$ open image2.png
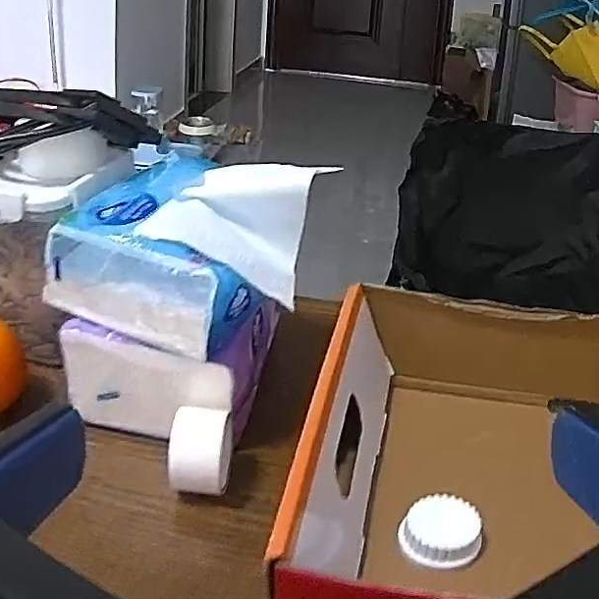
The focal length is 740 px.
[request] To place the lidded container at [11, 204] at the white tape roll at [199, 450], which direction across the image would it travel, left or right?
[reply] right
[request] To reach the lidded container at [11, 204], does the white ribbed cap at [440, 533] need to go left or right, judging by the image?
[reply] left
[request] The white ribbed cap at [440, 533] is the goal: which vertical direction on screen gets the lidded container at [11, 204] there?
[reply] down
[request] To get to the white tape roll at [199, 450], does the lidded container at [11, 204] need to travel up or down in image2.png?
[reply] down
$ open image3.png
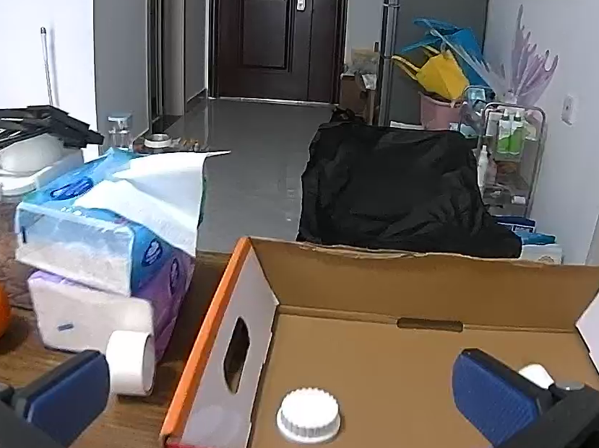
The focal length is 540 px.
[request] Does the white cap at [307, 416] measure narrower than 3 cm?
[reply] no
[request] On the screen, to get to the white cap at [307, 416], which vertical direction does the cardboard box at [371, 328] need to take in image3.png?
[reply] down
